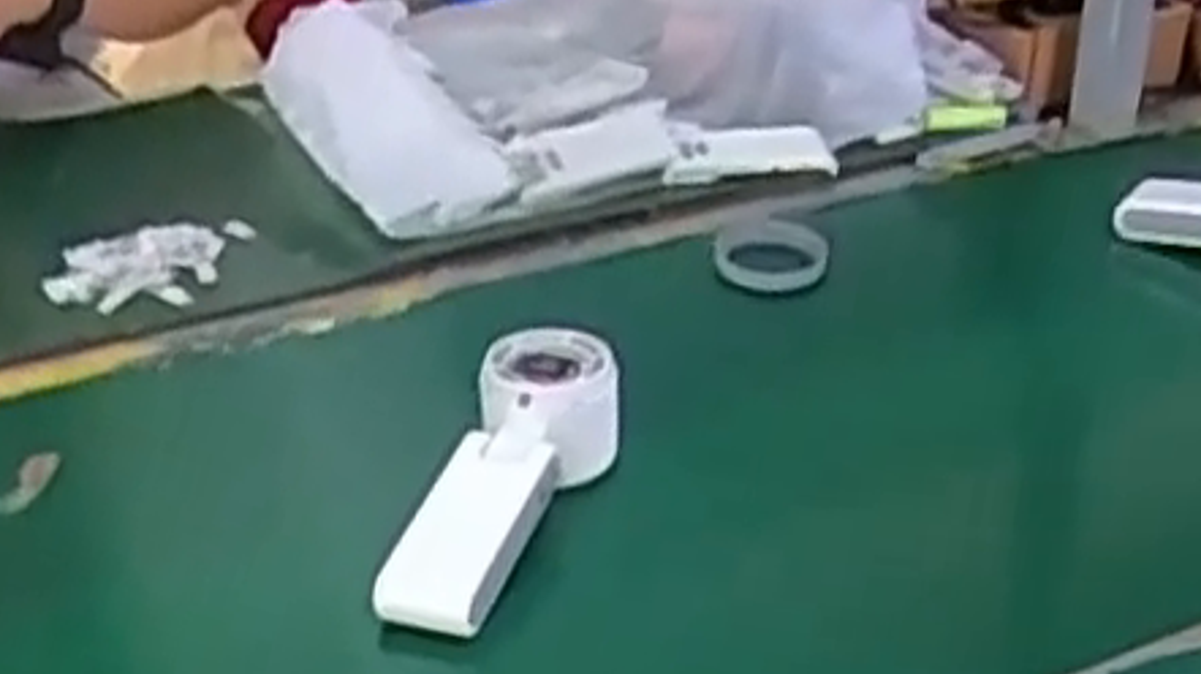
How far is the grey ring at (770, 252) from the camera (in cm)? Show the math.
Endpoints: (711, 255), (830, 255)
Real size: about 6.4 cm
Apparent size = 830 - 711 = 119 px
Focal length: about 1800 px
Depth = focal length * real size / apparent size = 1800 * 6.4 / 119 = 96.8 cm
